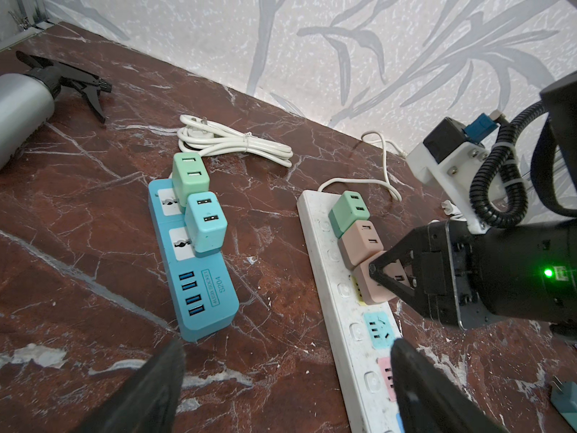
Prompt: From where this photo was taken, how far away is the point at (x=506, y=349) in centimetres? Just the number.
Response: 36.9

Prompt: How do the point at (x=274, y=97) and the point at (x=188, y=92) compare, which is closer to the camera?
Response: point at (x=188, y=92)

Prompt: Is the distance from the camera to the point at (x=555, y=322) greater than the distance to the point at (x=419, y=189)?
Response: No.

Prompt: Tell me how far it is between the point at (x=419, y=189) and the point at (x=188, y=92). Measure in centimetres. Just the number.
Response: 51.9

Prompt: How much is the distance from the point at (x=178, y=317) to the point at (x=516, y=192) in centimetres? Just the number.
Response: 27.4

